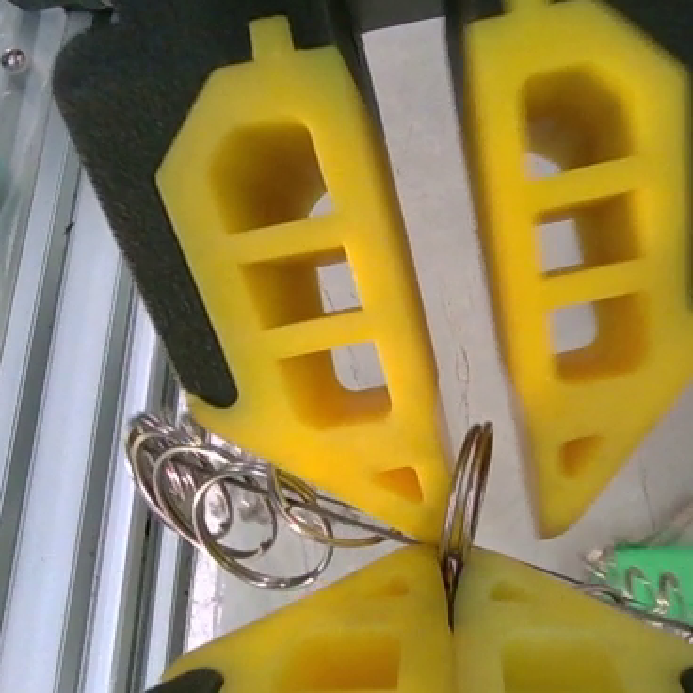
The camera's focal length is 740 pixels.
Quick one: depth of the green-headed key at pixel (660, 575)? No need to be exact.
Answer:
Approximately 246 millimeters.
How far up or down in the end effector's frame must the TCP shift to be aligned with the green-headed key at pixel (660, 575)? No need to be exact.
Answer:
It's 114 millimeters down in the gripper's frame.
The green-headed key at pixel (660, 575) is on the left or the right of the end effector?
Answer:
That's right.
